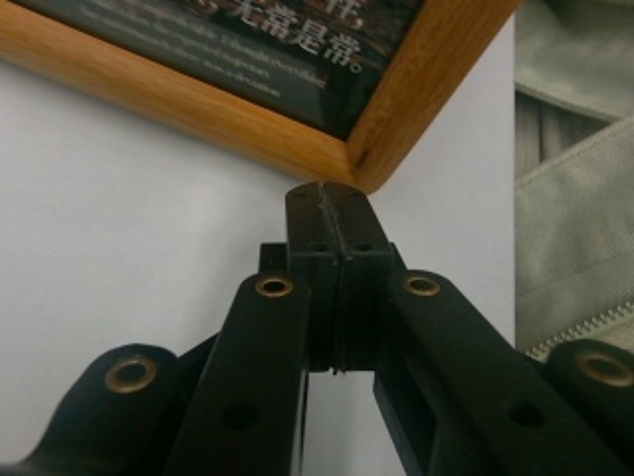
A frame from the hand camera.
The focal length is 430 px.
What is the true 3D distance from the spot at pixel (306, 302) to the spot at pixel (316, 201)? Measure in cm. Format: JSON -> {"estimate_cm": 3.1}
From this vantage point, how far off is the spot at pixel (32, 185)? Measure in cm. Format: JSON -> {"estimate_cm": 10.4}
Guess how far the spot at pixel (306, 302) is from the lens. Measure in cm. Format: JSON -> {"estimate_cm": 7.0}
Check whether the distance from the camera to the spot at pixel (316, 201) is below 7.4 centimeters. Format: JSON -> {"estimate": false}
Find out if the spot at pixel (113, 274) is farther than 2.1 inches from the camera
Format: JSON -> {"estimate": true}
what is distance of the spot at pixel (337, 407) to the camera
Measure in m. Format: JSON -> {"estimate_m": 0.111}
